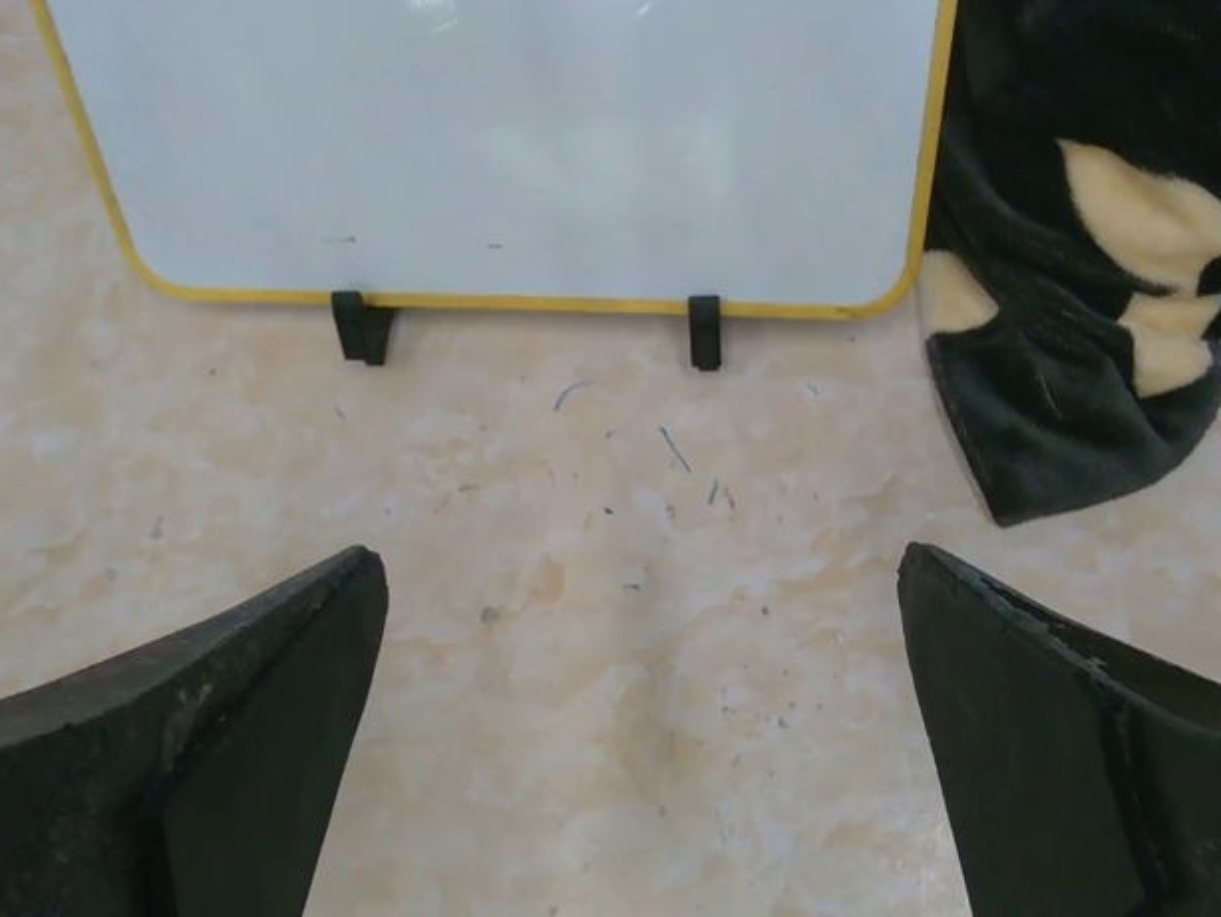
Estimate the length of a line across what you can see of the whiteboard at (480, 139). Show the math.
Real size ≈ 34.7 cm
Edge pixels: (84, 139), (935, 139)
Apparent size = 935 − 84 = 851 px
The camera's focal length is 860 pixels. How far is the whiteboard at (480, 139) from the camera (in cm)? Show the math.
Depth = focal length × real size / apparent size = 860 × 34.7 / 851 = 35.1 cm
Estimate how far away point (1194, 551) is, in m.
0.340
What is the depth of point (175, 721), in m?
0.083
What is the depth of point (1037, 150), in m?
0.343
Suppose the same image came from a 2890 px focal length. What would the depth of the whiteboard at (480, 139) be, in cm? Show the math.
Depth = focal length × real size / apparent size = 2890 × 34.7 / 851 = 117.8 cm
